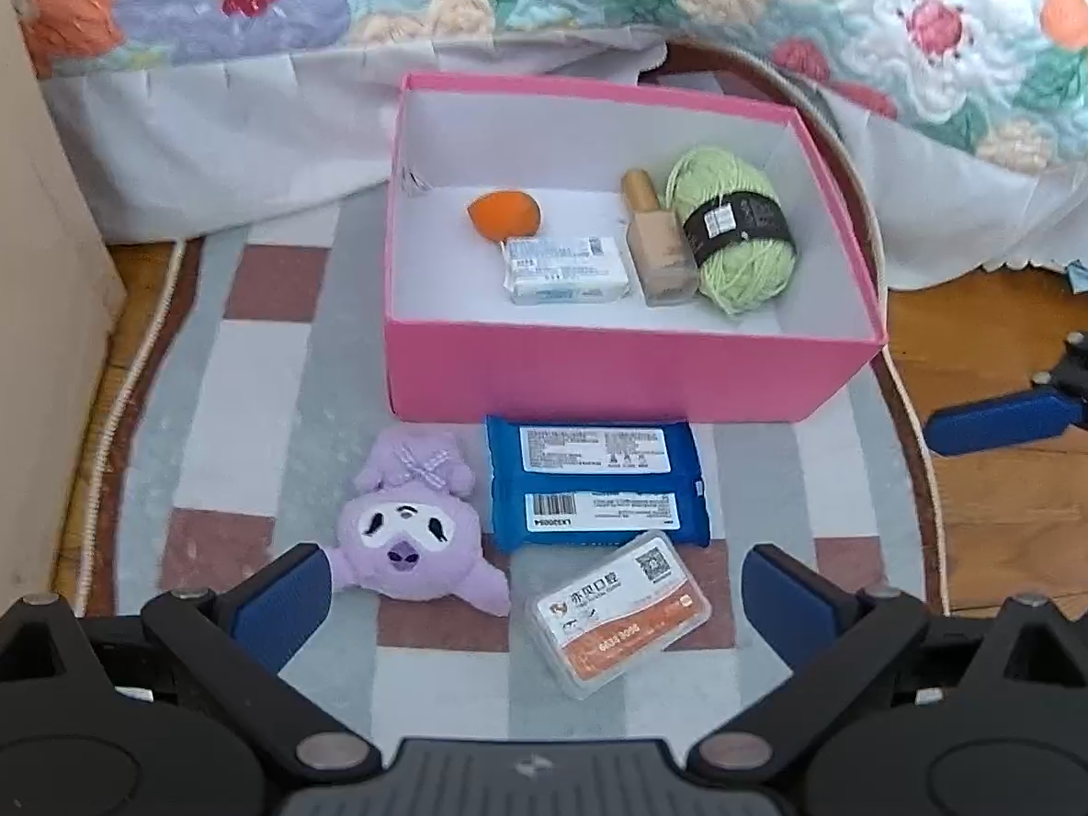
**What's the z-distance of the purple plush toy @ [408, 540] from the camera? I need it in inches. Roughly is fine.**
Roughly 13 in.

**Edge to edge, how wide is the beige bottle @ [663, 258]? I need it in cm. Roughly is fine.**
Roughly 4 cm.

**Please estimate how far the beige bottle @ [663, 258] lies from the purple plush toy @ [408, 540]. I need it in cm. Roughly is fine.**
Roughly 26 cm.

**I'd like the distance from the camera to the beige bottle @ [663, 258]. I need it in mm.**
Roughly 461 mm.

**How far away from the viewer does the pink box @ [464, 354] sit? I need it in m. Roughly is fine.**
Roughly 0.35 m.

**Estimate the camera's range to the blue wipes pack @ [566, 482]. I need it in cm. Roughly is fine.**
Roughly 39 cm.

